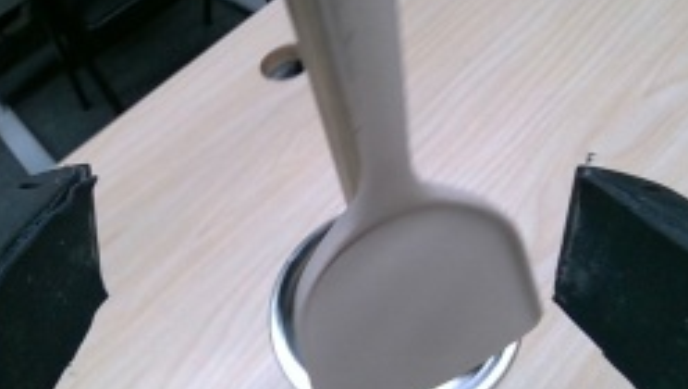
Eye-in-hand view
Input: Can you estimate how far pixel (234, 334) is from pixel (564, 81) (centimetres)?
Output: 29.3 cm
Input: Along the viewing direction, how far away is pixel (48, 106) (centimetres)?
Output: 157.9 cm
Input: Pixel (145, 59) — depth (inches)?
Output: 64.5 in
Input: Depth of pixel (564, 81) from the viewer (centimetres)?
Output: 44.9 cm
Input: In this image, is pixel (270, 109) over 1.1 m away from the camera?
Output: nope
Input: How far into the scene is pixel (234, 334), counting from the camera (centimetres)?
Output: 36.5 cm
